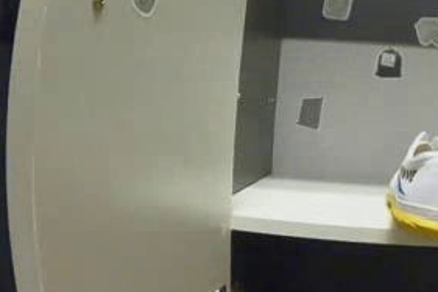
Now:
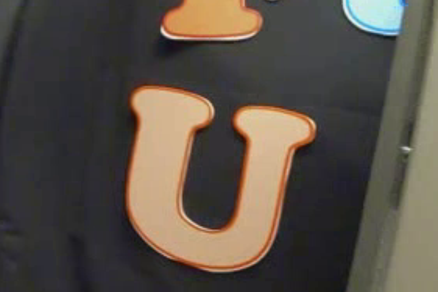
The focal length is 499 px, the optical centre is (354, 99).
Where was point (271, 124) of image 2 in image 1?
hidden
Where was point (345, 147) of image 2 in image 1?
hidden
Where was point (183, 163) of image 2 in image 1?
hidden
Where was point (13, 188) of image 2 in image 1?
out of view
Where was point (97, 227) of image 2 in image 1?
hidden
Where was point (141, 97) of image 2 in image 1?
hidden
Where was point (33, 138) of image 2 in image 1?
out of view
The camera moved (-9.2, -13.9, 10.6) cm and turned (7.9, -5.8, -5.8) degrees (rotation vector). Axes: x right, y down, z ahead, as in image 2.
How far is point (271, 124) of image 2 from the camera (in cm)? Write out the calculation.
In image 1: hidden, so can't triangulate
Depth by eye ≈ 78.0 cm
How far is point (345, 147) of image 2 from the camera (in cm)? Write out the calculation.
In image 1: hidden, so can't triangulate
Depth by eye ≈ 77.9 cm
